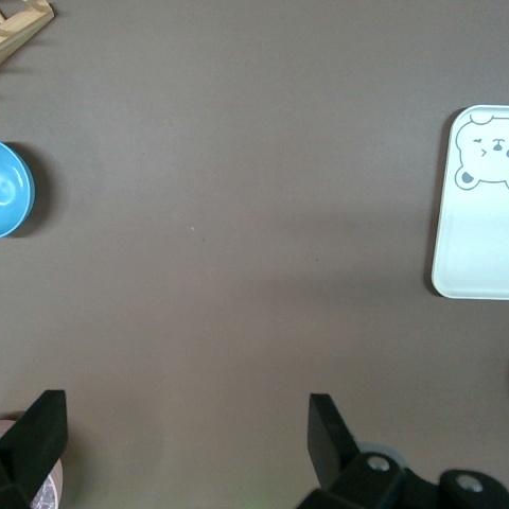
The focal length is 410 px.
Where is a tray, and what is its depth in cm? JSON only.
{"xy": [492, 246], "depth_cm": 58.2}
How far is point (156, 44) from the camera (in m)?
0.547
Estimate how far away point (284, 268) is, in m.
0.599
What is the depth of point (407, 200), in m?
0.577
